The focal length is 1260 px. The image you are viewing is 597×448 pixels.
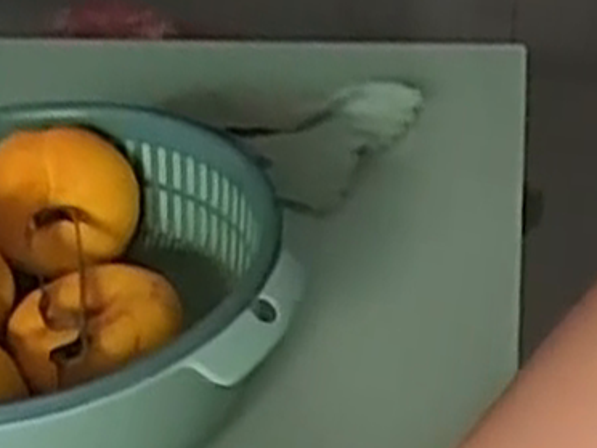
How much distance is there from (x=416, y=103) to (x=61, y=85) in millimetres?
268

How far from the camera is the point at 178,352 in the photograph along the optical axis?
475 mm

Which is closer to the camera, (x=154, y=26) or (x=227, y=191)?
(x=227, y=191)

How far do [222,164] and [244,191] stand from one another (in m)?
0.030

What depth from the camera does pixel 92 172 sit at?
0.609 meters

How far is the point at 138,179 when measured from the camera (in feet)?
2.083

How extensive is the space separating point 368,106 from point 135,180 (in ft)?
0.615

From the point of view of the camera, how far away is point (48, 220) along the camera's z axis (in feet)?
1.970

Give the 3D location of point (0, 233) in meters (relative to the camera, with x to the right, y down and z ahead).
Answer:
(-0.143, 0.005, 0.610)

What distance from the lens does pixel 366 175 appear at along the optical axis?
0.704 meters

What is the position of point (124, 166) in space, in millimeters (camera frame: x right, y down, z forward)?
(-85, -28, 618)

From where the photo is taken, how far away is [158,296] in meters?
0.550

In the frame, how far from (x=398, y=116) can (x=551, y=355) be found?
41.5 centimetres

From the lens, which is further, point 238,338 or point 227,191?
point 227,191

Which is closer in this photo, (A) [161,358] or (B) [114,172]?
(A) [161,358]

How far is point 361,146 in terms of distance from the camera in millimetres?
723

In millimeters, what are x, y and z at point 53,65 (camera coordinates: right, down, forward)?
(-170, -110, 880)

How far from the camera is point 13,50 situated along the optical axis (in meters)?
0.876

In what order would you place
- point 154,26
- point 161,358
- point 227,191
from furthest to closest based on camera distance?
point 154,26 → point 227,191 → point 161,358

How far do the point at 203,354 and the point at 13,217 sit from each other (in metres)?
0.169

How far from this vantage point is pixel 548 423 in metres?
0.348

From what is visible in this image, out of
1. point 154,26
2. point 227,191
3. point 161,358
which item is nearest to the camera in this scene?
point 161,358

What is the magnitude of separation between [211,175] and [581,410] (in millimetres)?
295
